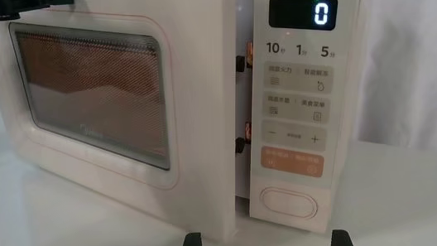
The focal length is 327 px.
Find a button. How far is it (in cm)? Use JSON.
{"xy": [289, 201], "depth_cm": 32.4}
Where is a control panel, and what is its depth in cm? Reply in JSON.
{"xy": [297, 111], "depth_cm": 28.5}
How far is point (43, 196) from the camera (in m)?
0.392
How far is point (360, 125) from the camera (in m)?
0.642
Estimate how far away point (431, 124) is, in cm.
59.4
